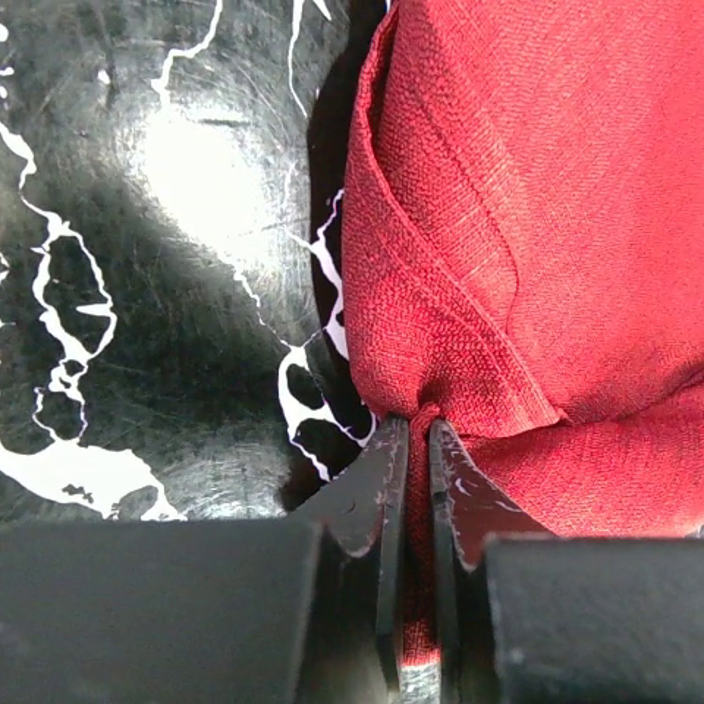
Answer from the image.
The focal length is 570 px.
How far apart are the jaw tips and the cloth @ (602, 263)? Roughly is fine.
79 mm
